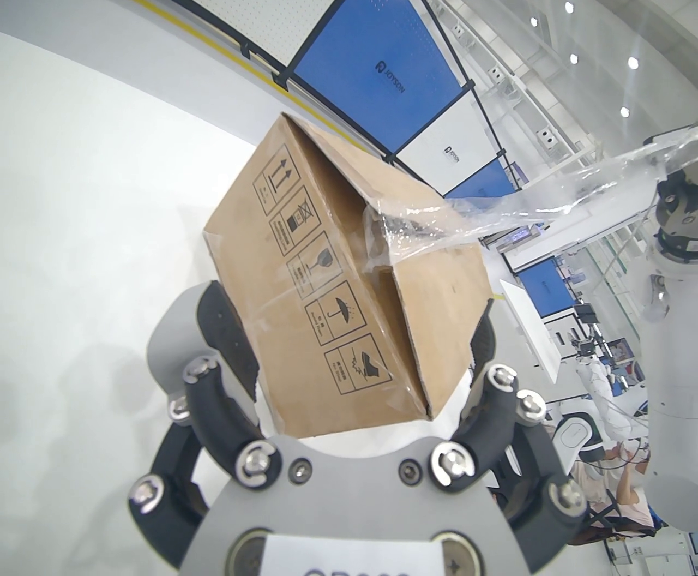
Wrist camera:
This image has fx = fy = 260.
depth to the point at column 371, row 75:
2140mm
excess range of the point at column 572, row 322 relative to the point at column 155, row 198:
2127mm
viewer distance to the point at column 336, row 448:
280mm
the point at column 142, row 545 observed depth:
151mm
the point at column 623, row 280 vs the point at column 114, row 192 nearer:
the point at column 114, row 192
range the point at column 114, row 192 to the point at column 142, row 545:
281mm
